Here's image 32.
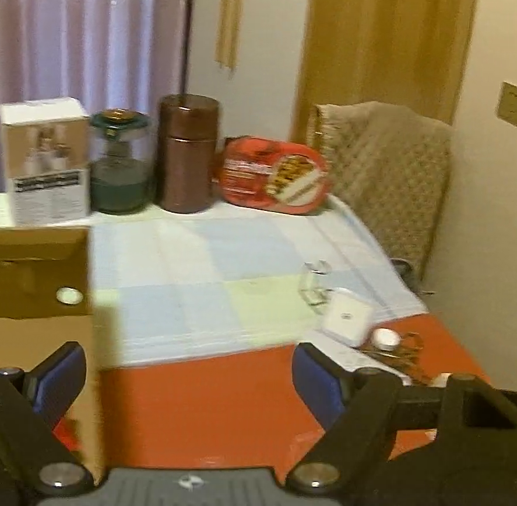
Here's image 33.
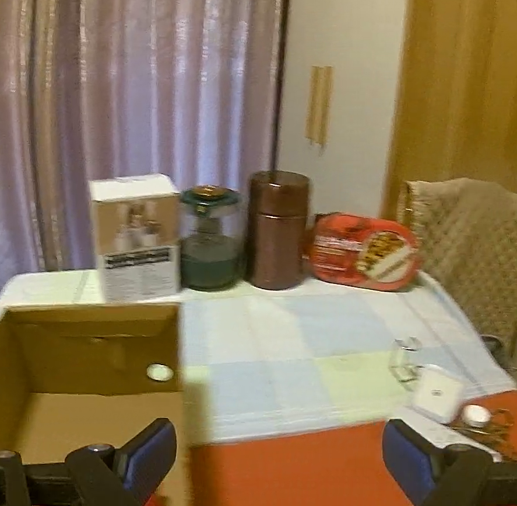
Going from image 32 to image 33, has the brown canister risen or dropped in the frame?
dropped
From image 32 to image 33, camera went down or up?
up
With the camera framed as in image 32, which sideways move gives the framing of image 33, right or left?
left
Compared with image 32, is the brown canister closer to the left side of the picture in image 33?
no
